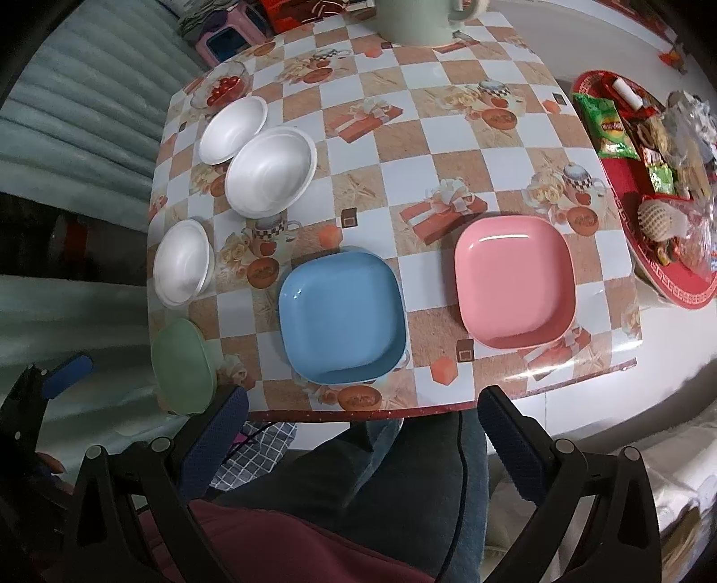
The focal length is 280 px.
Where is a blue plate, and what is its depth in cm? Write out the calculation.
Location: (342, 320)
Opposite edges: (329, 255), (354, 382)
Apparent size = sqrt((354 - 329)^2 + (382 - 255)^2) = 129 px
Real size: about 13.9 cm
Depth = focal length * real size / apparent size = 280 * 13.9 / 129 = 30.2 cm
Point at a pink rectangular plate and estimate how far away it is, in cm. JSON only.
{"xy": [514, 264], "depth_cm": 26.1}
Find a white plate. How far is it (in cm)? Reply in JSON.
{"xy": [183, 260], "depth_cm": 36.3}
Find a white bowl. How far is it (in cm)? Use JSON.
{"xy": [272, 171], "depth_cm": 33.5}
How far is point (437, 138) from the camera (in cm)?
28.4
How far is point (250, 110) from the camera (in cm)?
32.0
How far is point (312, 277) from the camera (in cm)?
31.1
